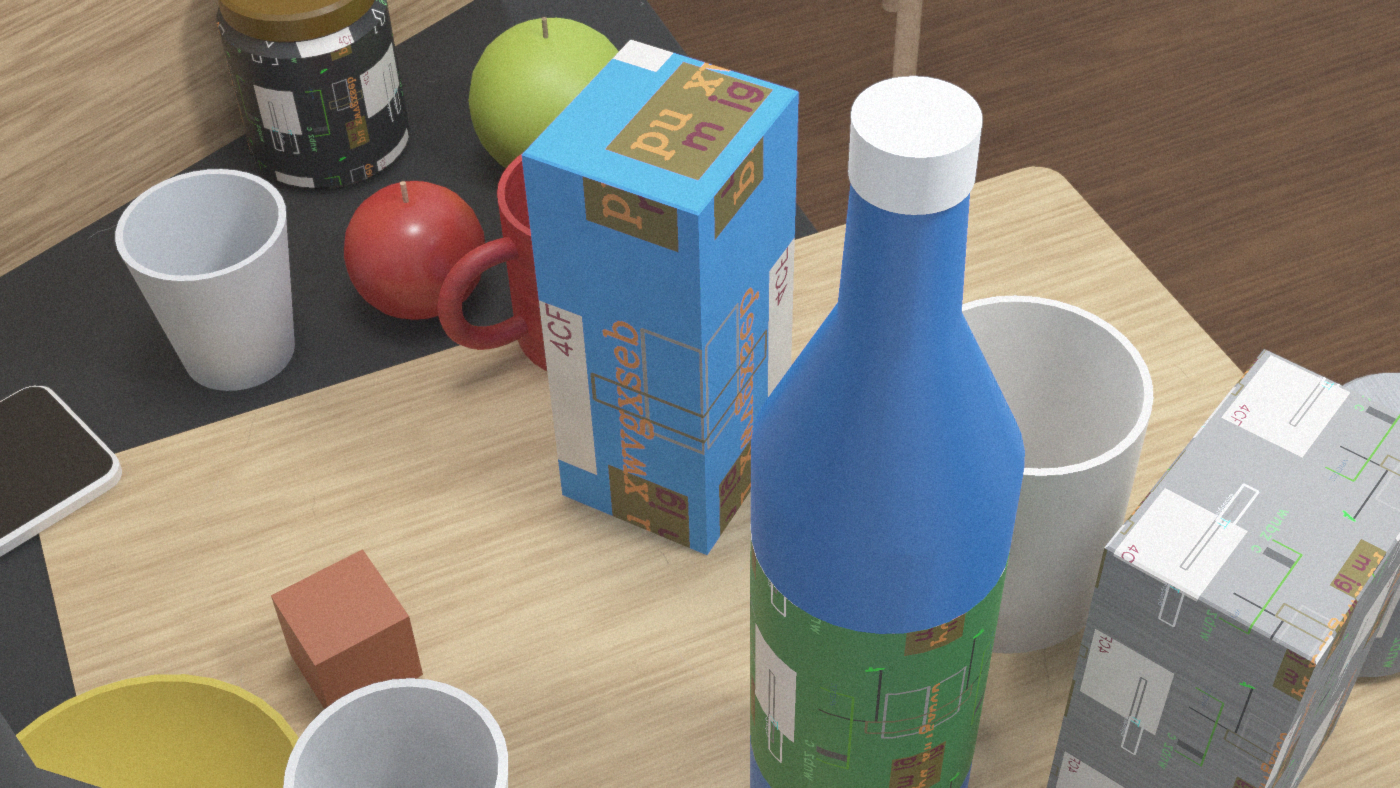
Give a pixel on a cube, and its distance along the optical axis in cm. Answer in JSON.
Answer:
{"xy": [346, 629], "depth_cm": 63.0}

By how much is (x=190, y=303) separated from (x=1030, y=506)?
35.0 centimetres

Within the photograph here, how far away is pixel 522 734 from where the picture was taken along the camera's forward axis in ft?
2.105

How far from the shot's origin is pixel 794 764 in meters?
0.555

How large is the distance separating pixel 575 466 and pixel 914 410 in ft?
0.906

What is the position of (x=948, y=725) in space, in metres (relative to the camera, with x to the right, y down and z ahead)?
(0.076, 0.101, 0.534)

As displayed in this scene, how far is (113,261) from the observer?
0.824 metres

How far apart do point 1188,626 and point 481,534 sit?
311 mm

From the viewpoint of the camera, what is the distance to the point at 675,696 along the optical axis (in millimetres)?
652

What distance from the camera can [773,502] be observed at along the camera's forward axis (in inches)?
18.66

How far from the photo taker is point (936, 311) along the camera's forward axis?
43.0 centimetres

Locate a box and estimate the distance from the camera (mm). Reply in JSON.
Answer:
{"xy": [664, 284], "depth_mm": 597}

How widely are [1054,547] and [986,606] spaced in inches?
4.86

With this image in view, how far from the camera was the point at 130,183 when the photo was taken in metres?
0.849

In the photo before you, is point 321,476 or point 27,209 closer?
point 321,476

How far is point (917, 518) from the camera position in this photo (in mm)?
457

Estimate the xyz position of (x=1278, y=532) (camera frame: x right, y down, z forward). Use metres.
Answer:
(0.165, 0.039, 0.498)

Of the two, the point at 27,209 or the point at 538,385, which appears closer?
the point at 538,385

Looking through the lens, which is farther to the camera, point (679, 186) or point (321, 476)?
point (321, 476)
